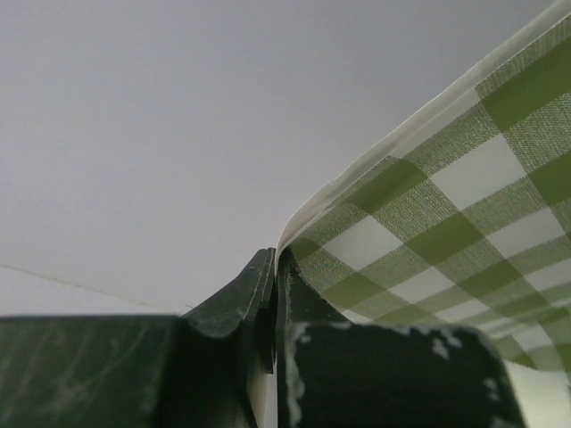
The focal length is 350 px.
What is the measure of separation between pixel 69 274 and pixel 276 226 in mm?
268

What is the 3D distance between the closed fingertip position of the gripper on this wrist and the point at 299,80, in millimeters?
184

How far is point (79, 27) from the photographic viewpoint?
0.783 feet

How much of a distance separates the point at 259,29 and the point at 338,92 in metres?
0.082

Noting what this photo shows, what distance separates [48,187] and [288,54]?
26.0 centimetres

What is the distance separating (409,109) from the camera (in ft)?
1.017

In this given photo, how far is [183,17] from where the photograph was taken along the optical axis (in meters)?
0.240

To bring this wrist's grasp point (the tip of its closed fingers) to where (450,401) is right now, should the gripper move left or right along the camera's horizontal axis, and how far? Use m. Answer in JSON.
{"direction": "right", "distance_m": 0.018}

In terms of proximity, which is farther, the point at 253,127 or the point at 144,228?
the point at 144,228

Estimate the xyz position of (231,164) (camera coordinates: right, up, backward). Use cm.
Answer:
(-5.3, 5.2, -33.7)

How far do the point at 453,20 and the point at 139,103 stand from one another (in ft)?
0.826

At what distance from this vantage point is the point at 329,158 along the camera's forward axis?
34.2cm

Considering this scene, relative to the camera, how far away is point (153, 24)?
242mm

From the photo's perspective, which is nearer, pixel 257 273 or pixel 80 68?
pixel 257 273

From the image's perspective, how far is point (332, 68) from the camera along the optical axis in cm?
27.6

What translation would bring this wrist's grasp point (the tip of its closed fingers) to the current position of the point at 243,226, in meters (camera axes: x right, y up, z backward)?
(-0.045, 0.006, -0.254)

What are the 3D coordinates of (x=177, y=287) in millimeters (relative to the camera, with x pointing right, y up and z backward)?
(-150, -95, -480)

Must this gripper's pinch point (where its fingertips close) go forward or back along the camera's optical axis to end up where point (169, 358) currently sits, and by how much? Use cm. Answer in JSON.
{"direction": "back", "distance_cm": 11.6}

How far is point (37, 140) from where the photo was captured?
0.979 ft

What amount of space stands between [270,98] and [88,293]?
361 millimetres

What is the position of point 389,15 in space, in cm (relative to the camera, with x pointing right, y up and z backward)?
(7.5, 14.8, -25.2)

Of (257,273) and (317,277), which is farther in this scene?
(317,277)

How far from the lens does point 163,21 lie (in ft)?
0.791

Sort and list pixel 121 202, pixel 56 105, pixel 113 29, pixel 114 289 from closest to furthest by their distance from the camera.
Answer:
1. pixel 113 29
2. pixel 56 105
3. pixel 121 202
4. pixel 114 289

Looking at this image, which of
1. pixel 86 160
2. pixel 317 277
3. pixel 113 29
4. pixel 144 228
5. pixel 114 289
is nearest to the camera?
pixel 317 277

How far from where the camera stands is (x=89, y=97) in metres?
0.275

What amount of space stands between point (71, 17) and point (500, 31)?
312 millimetres
